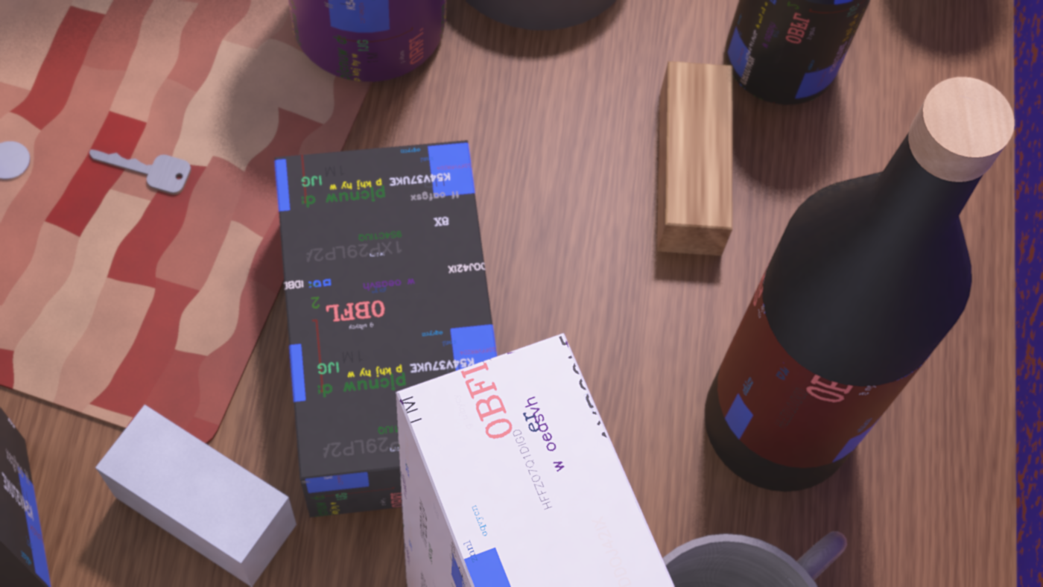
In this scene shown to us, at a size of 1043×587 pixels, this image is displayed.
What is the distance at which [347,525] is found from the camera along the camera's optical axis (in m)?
0.752

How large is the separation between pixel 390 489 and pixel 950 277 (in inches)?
10.93

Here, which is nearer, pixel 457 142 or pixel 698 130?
pixel 457 142

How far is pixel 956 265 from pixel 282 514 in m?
0.320

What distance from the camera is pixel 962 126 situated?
1.669 ft

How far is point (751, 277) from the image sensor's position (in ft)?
2.678

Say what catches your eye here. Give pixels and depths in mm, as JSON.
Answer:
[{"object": "key", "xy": [155, 172], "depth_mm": 815}, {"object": "box", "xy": [375, 305], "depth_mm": 726}]

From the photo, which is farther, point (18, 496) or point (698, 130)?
point (698, 130)

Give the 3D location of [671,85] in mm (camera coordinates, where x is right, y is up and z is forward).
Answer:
(79, 109, 822)

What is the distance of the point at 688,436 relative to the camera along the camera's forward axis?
0.779 meters

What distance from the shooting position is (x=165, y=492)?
0.703m

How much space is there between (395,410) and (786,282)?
195mm

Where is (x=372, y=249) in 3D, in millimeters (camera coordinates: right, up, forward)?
(-70, 21, 737)

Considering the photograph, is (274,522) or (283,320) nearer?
(274,522)

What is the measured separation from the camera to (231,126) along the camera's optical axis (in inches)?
32.76

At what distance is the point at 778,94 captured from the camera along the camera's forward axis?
2.766 feet

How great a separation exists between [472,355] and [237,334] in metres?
0.137

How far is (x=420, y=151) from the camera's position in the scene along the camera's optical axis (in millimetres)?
759
